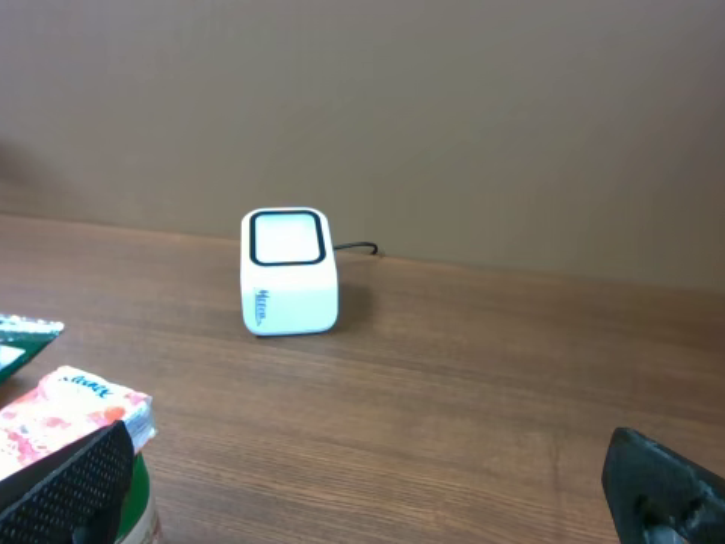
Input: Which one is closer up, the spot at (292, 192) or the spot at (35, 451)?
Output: spot at (35, 451)
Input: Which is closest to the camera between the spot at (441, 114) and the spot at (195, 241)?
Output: spot at (441, 114)
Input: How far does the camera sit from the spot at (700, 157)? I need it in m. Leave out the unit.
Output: 0.523
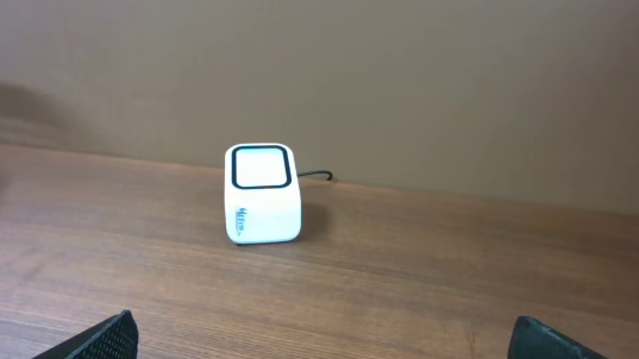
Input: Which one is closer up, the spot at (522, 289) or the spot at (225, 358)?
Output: spot at (225, 358)
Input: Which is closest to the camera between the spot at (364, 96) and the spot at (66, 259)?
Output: spot at (66, 259)
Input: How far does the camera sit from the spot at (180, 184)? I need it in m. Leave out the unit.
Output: 0.612
